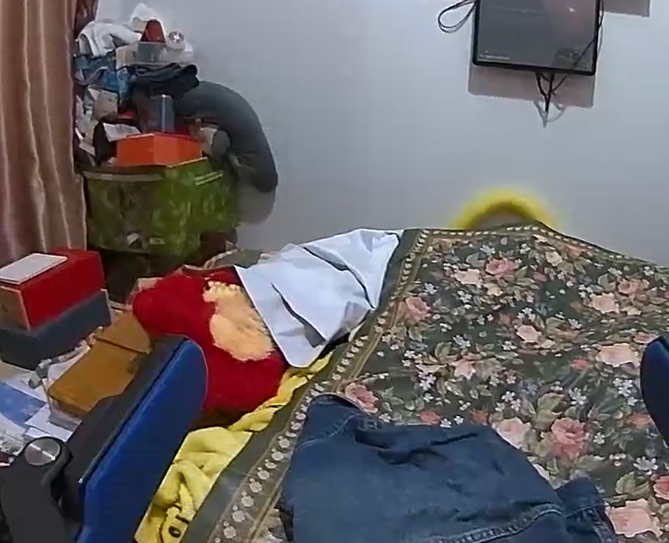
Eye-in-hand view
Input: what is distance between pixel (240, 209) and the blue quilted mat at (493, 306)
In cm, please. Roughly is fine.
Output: I don't see a blue quilted mat.
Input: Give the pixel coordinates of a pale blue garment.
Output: (319, 291)
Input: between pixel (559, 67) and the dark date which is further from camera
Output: I'd need a view that shows the dark date, and this one doesn't.
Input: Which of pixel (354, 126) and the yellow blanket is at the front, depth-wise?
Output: Should be the yellow blanket.
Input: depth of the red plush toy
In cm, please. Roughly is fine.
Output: 74cm, roughly.
